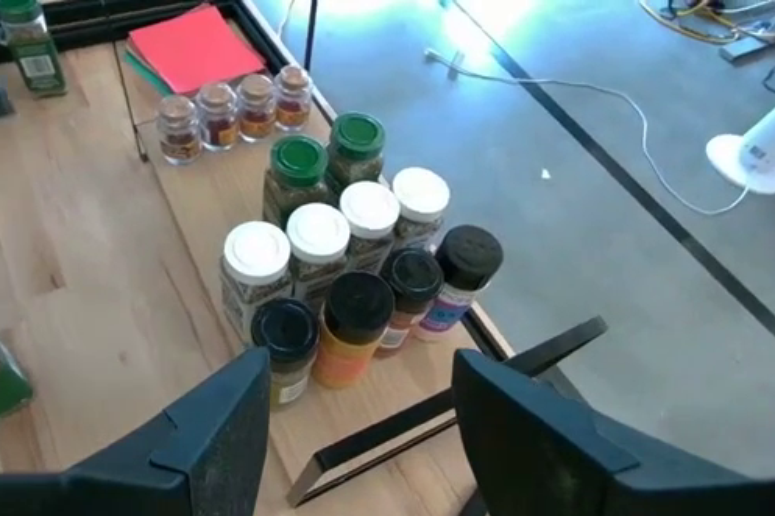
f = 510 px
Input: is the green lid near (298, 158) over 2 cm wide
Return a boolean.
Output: true
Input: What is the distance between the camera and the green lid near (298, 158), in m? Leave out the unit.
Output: 0.387
